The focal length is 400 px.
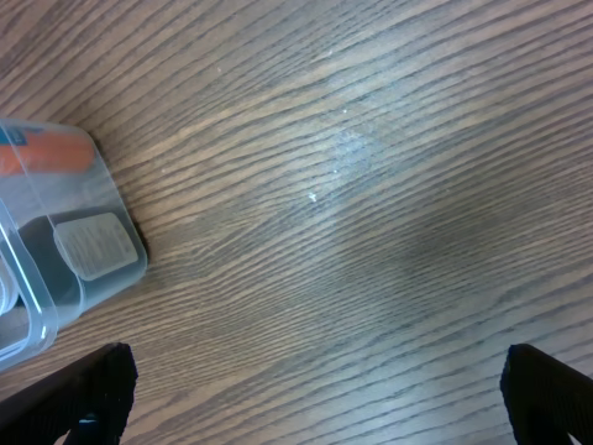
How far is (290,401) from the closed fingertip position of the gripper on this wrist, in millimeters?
196

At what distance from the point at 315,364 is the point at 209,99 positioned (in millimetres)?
181

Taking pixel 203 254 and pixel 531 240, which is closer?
pixel 531 240

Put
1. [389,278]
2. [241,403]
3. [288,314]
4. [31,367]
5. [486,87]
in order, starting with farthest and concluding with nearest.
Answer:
[31,367] → [241,403] → [288,314] → [389,278] → [486,87]

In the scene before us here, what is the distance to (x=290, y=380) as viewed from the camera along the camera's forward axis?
0.879ft

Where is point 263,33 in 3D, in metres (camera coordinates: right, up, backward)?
(-0.019, 0.110, -0.234)

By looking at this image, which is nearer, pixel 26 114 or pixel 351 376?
pixel 351 376

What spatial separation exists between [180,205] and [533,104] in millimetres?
216

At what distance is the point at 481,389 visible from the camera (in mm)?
237

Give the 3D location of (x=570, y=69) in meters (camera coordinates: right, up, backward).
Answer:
(0.140, 0.078, -0.198)

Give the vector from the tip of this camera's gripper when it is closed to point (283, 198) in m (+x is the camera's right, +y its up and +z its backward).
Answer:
(-0.011, 0.049, -0.153)

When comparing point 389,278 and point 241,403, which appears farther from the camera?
point 241,403

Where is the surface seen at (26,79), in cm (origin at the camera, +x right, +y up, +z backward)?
(-18.4, 9.8, -27.9)

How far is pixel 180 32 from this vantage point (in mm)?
246

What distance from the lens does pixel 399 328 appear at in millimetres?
243

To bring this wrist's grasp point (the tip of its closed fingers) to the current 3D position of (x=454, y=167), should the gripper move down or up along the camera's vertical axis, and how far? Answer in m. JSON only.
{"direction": "up", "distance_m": 0.065}

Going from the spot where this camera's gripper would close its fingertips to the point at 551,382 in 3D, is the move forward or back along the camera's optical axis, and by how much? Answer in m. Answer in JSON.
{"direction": "back", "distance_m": 0.021}

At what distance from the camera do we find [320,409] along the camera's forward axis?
0.266 metres

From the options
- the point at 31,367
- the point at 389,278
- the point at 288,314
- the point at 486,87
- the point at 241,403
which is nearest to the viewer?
the point at 486,87

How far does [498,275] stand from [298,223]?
0.120 m

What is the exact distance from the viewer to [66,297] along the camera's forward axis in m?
0.201

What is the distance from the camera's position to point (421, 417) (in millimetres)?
249

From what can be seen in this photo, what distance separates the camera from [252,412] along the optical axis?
0.918 feet

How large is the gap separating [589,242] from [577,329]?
50 mm

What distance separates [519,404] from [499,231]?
6.02 inches

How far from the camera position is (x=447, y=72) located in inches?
8.37

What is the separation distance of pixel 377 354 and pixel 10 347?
0.193 metres
